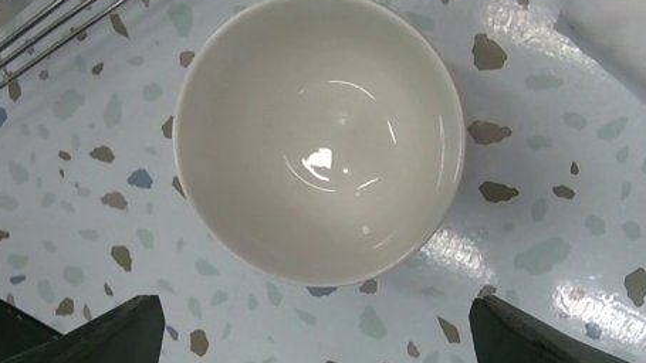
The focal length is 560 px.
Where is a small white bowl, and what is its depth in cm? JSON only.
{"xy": [318, 132], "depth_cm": 27.7}
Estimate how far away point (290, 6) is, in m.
0.211
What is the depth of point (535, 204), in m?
0.282
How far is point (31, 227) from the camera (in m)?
0.396
